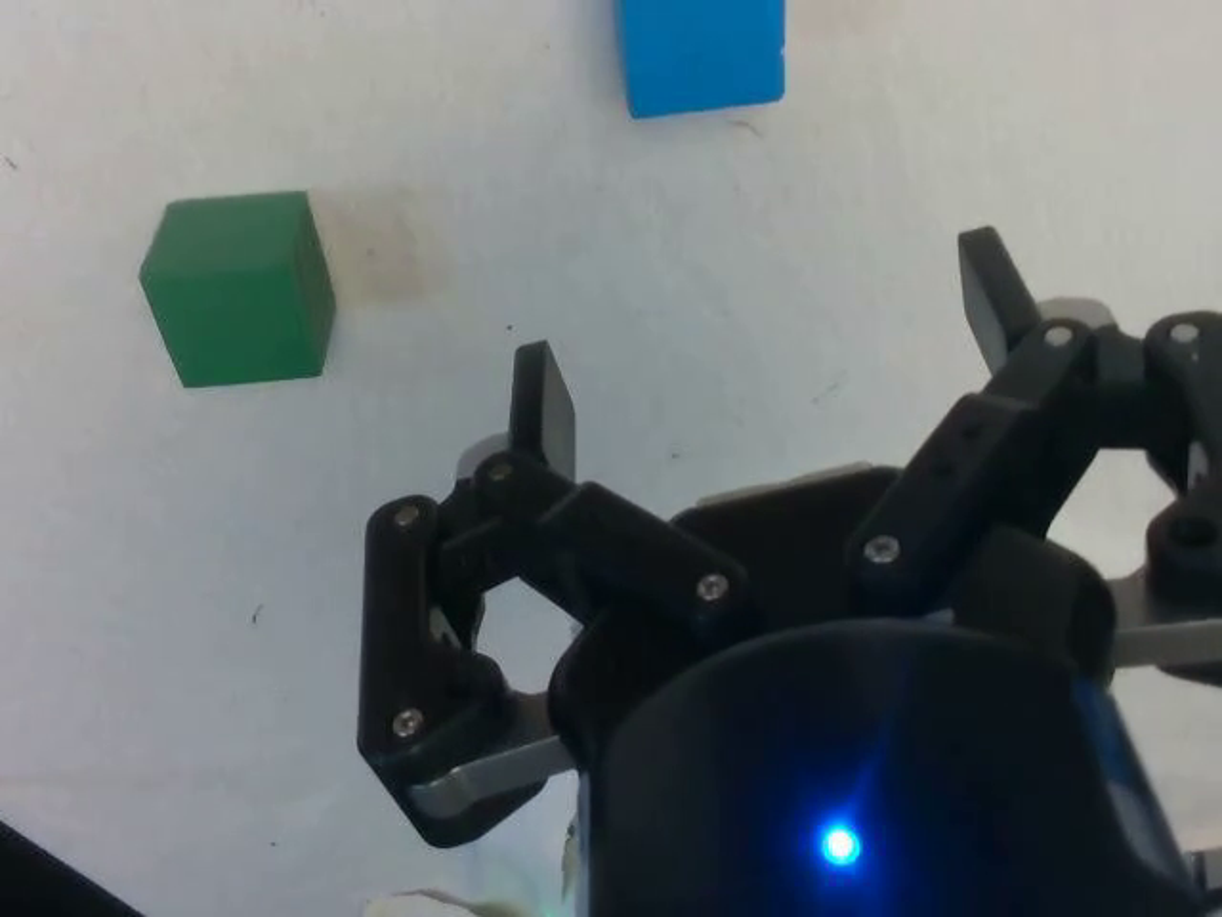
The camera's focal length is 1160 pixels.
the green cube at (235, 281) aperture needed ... 6.7cm.
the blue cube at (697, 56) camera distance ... 35.1cm.
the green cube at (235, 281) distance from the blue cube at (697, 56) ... 16.9cm.
